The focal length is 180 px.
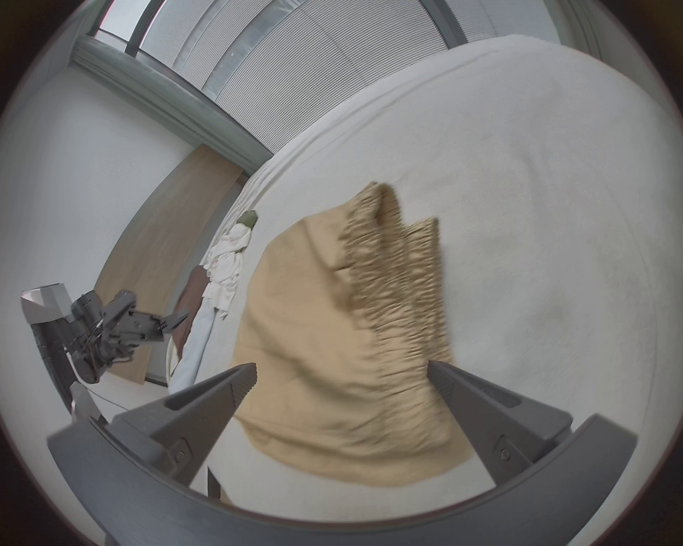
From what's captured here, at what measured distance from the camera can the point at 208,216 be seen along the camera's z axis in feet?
3.161

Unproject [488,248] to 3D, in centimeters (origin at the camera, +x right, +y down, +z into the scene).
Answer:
(10.2, -1.8, 10.6)

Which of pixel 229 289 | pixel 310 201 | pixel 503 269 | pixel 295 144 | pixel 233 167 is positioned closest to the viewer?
pixel 503 269

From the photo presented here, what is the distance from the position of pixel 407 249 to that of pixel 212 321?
0.479 m

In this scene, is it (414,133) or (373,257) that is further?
(414,133)

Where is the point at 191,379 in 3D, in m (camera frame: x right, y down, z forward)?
(-0.361, 0.254, 0.332)

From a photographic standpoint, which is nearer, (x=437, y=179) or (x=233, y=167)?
(x=437, y=179)

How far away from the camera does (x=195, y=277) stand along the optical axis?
0.547 meters

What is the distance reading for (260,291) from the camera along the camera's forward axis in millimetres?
204

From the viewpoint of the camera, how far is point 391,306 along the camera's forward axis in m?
0.101

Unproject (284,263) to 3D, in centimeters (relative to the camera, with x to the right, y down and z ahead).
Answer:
(-6.4, -1.2, 20.4)

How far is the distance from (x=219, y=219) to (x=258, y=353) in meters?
1.210

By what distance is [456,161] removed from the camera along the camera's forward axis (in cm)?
15.3

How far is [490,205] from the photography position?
115 mm

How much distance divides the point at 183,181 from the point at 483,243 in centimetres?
142.7

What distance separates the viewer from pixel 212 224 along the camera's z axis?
988 mm

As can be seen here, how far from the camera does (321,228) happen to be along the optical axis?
16.3 centimetres

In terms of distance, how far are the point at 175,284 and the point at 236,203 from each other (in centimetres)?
57.4

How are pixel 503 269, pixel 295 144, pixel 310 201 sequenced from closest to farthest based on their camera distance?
pixel 503 269
pixel 310 201
pixel 295 144

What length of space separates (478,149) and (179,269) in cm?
119.8

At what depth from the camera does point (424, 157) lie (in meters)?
0.186

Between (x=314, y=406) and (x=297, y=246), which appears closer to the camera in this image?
(x=314, y=406)

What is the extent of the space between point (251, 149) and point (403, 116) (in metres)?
1.218
